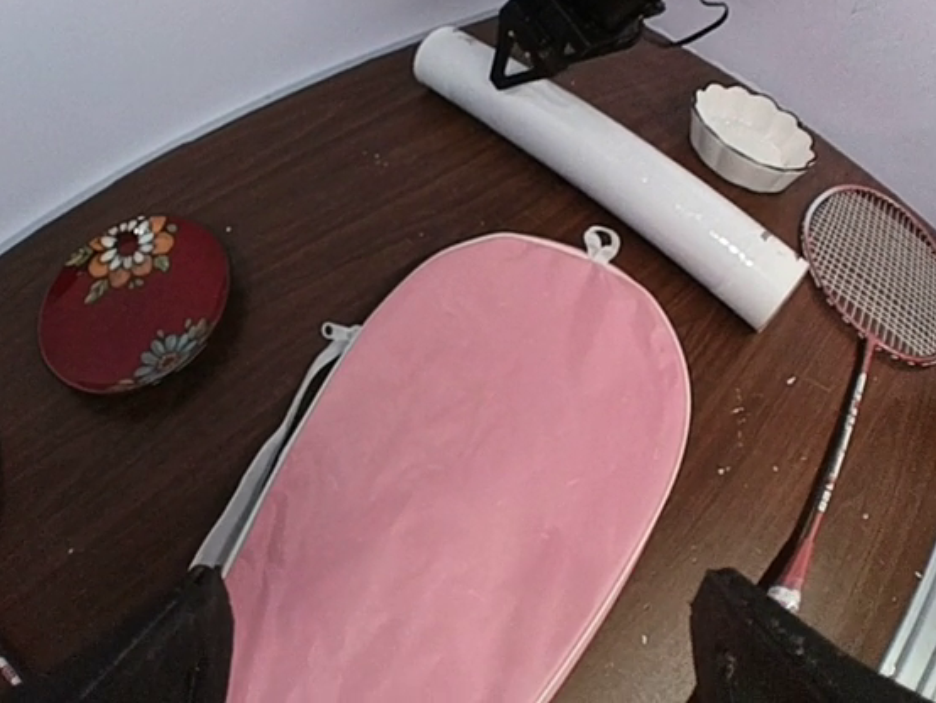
To close up the packing gap between the gripper and the long white tube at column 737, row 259, which direction should the long white tube be pushed, as seen from the camera, right or left?
left

During a right-to-left gripper sweep in the camera's view, is the long white tube reached after or before the gripper's present spot?
before

If the small round dish at column 132, row 306 were dragged vertically to the bottom of the photo, would the bottom-left quarter contain it?
yes

